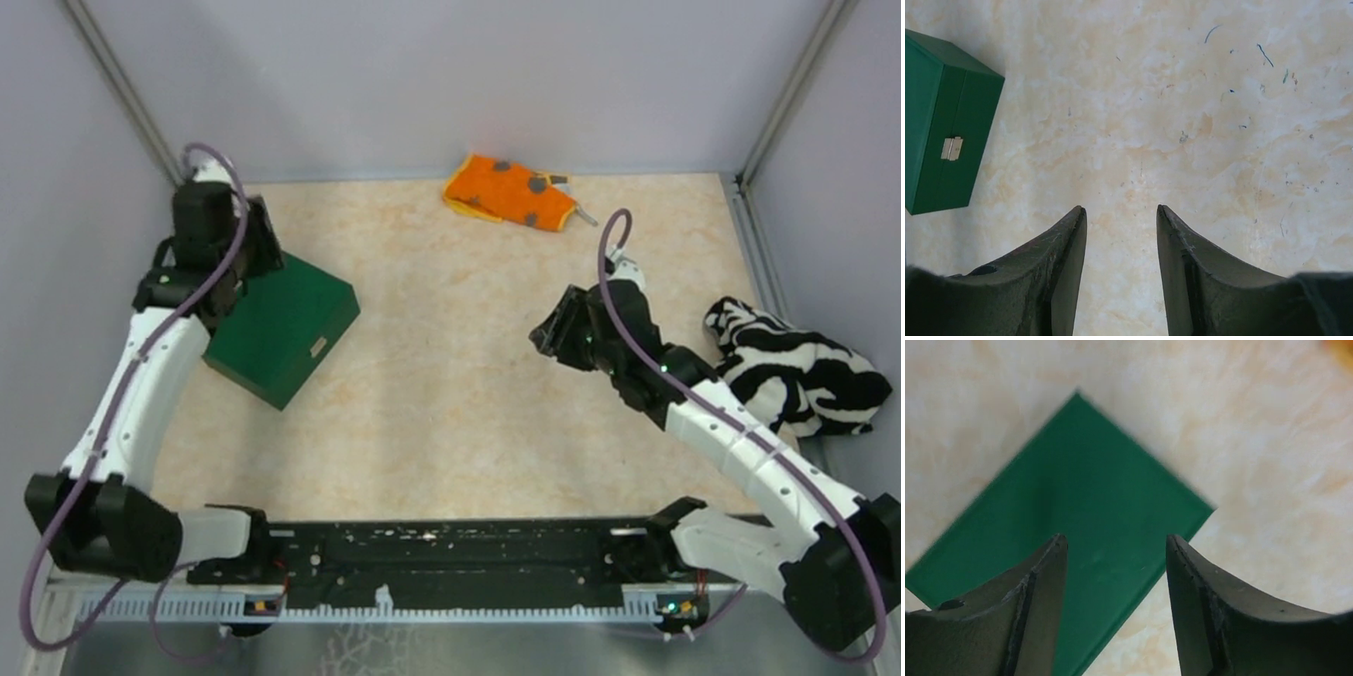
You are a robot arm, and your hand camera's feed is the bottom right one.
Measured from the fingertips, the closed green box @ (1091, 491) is 153 millimetres away.
